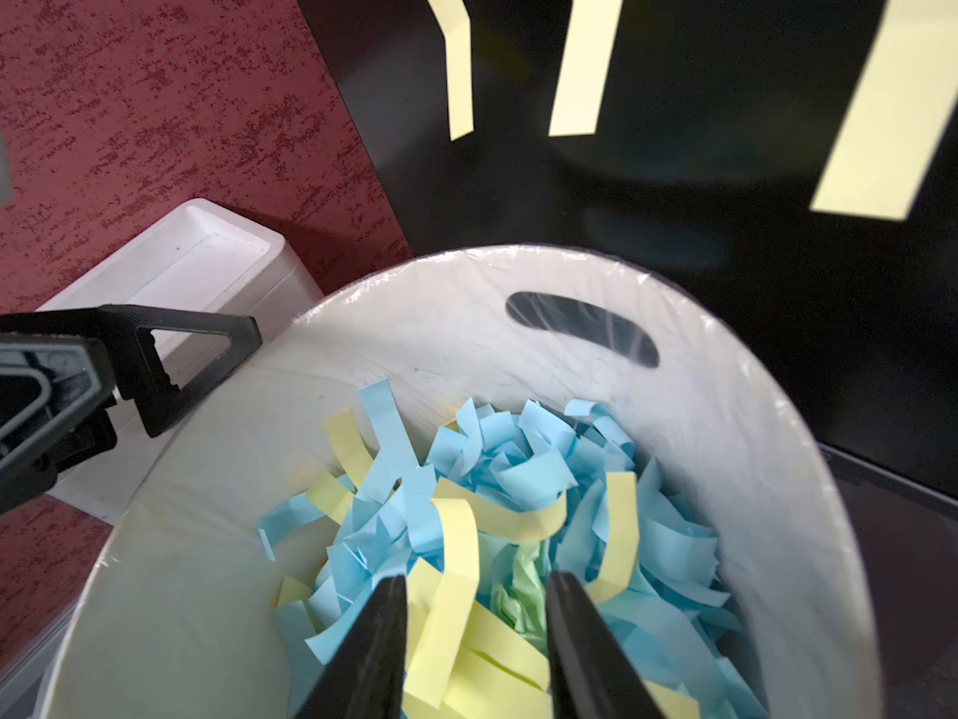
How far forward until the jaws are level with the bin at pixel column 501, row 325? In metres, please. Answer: Depth-wise, along the approach, the bin at pixel column 501, row 325 lies in front of the fingers by 0.178 m.
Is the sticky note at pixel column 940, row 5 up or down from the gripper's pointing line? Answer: For pointing at the sticky note at pixel column 940, row 5, the required vertical shift in the tool frame is up.
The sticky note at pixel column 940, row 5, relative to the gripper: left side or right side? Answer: In the photo, the sticky note at pixel column 940, row 5 is found to the right of the gripper.
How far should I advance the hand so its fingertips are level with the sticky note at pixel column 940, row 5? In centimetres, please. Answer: Moving straight along its axis, the tool tip reaches the level of the sticky note at pixel column 940, row 5 after 6.5 cm.
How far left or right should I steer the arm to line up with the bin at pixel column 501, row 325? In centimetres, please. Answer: The lateral offset of the bin at pixel column 501, row 325 from the gripper fingertips is 1.6 cm right.
